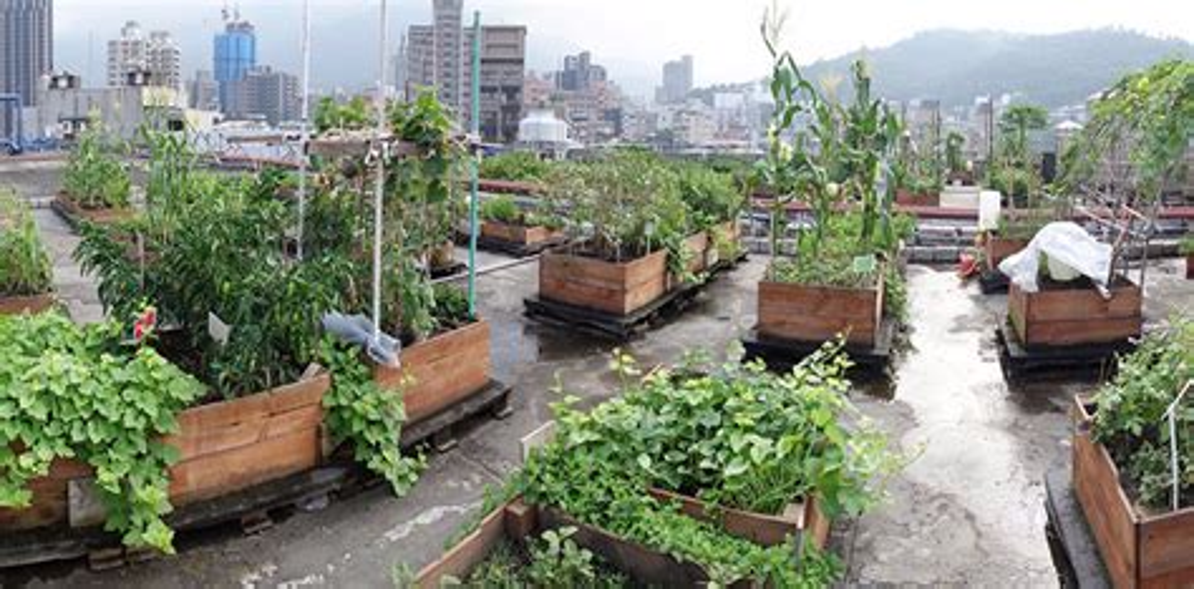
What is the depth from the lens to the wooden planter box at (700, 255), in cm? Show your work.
Edges: (699, 232), (699, 272)
True size parallel to the image plane ≈ 35.1 cm
Size in the image = 272 - 232 = 40 px
Focal length ≈ 970 px
Distance from the camera = focal length · true size / size in the image = 970 · 35.1 / 40 = 851.2 cm
